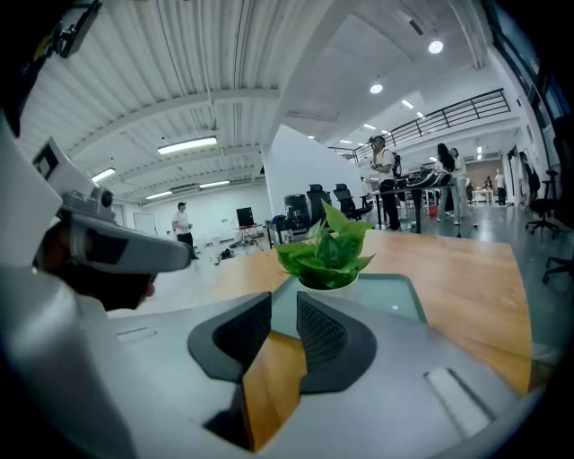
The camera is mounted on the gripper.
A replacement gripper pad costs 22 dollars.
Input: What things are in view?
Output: Plant, tray, wooden table, gripper, office chairs, people, ceiling lights, railing
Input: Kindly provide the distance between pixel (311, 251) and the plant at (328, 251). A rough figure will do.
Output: Around 3 cm.
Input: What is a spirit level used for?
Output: A spirit level is used to check whether a surface is level or plumb.
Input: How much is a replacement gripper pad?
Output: A replacement gripper pad costs 22 dollars.
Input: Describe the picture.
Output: A gripper with dark fingers faces a leafy green plant on a tray on a wooden table, with people and office chairs in a large white room behind.
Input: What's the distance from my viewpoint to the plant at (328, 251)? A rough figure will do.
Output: Around 23 cm.
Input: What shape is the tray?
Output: Rectangular with rounded corners
